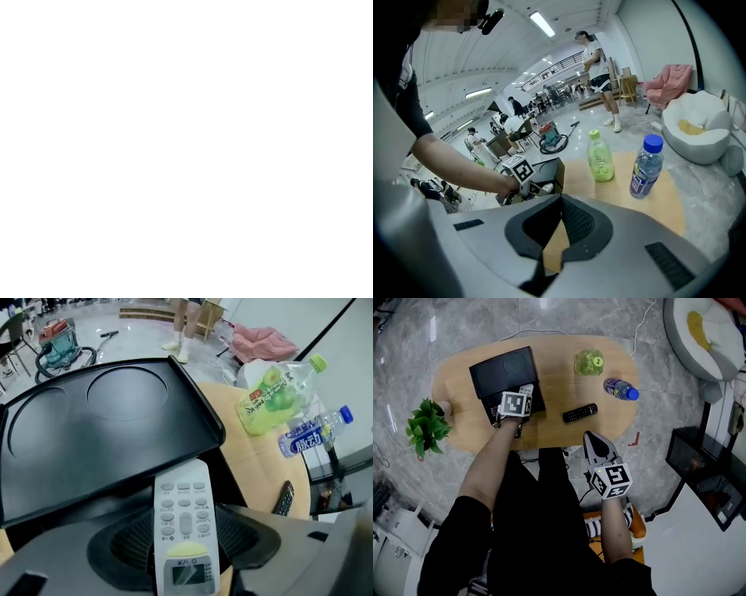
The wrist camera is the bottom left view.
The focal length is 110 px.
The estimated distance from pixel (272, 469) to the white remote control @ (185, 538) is 27 cm.
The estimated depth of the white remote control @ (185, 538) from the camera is 7 cm.
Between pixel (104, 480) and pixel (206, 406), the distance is 11 cm.
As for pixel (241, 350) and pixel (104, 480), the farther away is pixel (241, 350).
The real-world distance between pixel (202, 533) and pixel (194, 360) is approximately 161 cm.
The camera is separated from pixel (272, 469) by 24 cm.
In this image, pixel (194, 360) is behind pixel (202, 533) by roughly 114 cm.
